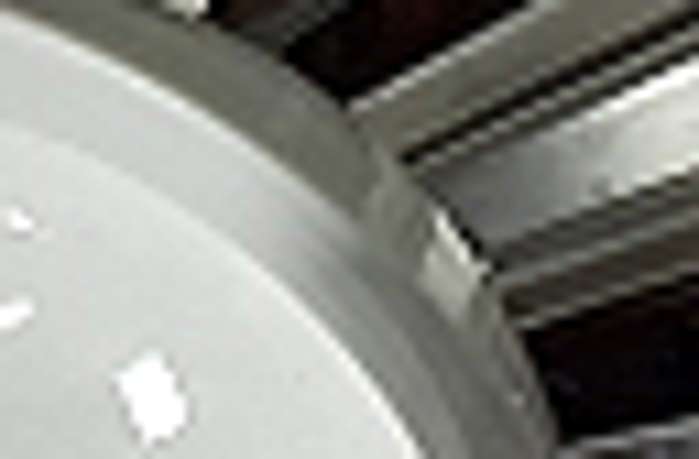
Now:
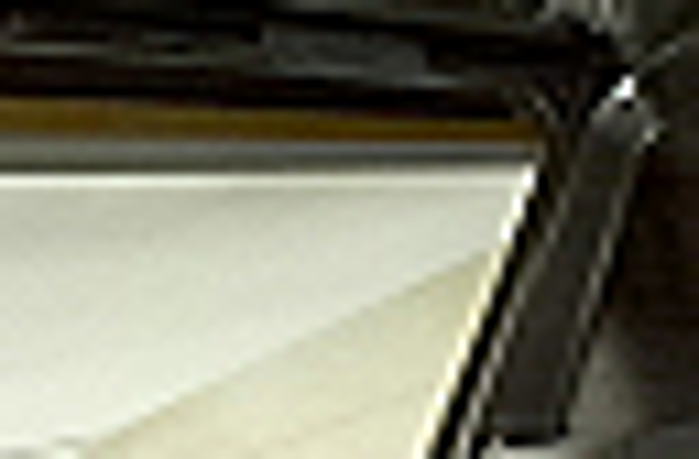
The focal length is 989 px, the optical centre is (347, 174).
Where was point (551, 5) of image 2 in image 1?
out of view
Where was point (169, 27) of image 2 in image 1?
out of view
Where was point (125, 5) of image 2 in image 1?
out of view
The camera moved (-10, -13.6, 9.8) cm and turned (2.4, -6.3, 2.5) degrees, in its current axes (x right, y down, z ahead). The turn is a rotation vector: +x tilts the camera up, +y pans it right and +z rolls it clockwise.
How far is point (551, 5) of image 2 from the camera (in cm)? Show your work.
Same point in image 1: out of view, so can't triangulate
Estimated depth ~ 66.0 cm
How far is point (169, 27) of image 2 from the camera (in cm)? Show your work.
Same point in image 1: out of view, so can't triangulate
Estimated depth ~ 47.6 cm
